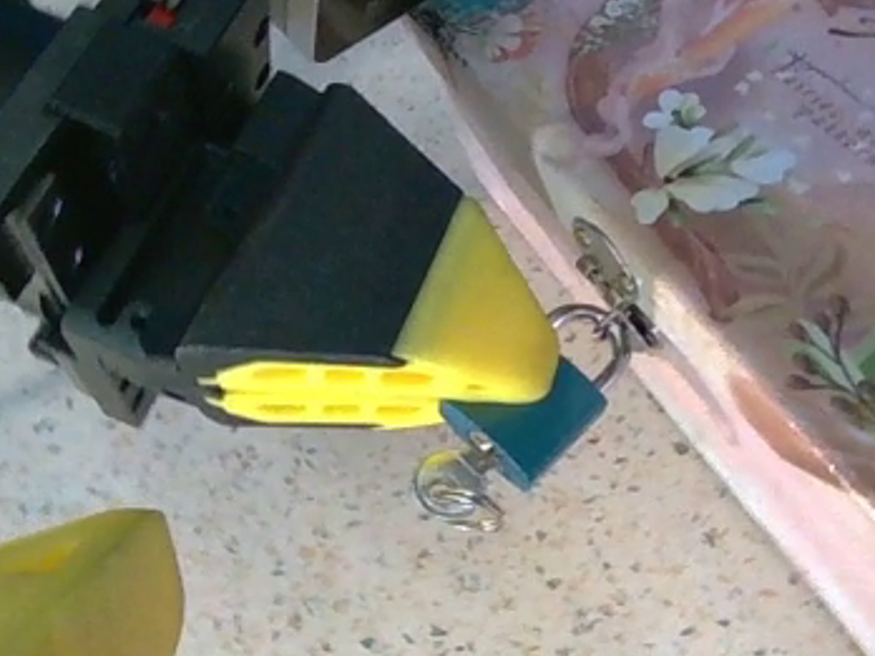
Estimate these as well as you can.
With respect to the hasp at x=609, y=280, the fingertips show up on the left side of the frame.
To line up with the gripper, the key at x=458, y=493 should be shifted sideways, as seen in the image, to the right.
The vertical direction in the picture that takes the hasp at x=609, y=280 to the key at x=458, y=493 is down.
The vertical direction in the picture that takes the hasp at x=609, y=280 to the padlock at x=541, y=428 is down.
